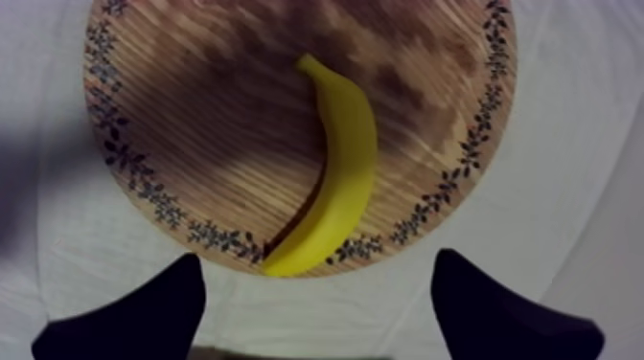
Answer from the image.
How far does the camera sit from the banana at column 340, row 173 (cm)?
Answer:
22.6 centimeters
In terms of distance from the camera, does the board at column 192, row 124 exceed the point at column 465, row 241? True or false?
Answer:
false
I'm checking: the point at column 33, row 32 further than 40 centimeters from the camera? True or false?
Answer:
false
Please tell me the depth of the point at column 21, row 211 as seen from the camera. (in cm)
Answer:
21.3 centimeters
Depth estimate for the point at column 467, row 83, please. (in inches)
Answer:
9.9 inches
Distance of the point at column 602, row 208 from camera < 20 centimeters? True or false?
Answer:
false
